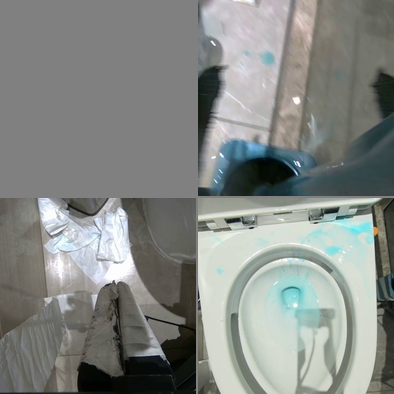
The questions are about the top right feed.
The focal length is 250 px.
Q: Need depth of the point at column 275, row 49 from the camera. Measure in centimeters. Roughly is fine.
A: 48 centimeters
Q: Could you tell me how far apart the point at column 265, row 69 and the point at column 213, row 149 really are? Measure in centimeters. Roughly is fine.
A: 17 centimeters
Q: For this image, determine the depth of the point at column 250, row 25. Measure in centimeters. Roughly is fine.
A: 48 centimeters
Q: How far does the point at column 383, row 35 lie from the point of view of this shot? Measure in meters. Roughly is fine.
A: 0.55 meters
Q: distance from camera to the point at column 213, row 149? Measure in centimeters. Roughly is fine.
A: 39 centimeters
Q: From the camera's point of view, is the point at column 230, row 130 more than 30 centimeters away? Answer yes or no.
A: yes
